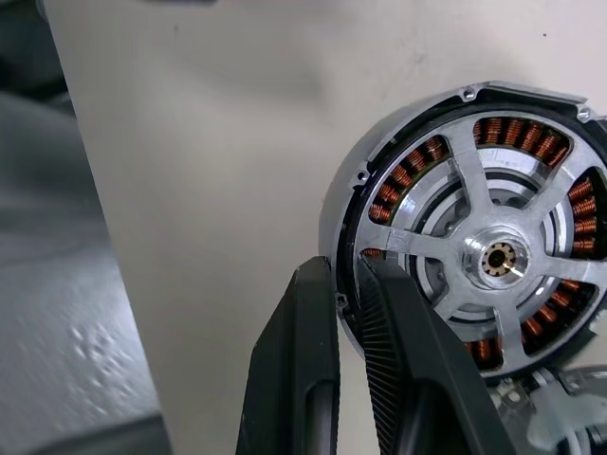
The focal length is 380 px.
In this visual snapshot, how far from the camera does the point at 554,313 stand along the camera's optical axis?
0.099m

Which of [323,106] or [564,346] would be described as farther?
[323,106]

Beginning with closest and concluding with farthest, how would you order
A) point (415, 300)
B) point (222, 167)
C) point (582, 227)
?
point (415, 300) → point (582, 227) → point (222, 167)

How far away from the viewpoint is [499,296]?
93mm

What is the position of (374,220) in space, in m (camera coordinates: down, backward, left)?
(-0.002, -0.097, -0.019)

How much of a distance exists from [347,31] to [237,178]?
79 mm

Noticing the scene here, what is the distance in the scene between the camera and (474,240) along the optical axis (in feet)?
0.292

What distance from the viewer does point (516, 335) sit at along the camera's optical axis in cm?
9.5

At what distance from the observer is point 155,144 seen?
0.151 metres

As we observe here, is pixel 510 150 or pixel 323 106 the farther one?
pixel 323 106

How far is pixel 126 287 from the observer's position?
144 millimetres

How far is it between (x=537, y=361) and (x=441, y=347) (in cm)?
5.6

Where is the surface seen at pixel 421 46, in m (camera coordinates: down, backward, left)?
(-0.076, -0.156, -0.052)

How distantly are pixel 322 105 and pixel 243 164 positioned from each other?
0.132 ft

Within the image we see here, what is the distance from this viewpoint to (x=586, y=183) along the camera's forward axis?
0.314ft

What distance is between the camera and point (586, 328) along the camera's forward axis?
3.89 inches

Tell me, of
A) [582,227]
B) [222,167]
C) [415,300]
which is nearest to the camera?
[415,300]

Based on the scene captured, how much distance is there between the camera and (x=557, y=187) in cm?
9.2

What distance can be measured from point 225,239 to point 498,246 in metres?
0.093

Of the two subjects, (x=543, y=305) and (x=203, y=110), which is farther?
(x=203, y=110)

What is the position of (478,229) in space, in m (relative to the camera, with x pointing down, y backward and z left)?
(0.001, -0.089, -0.043)

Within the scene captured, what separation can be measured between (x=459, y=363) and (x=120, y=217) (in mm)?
133

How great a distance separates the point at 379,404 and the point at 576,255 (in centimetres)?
7.2
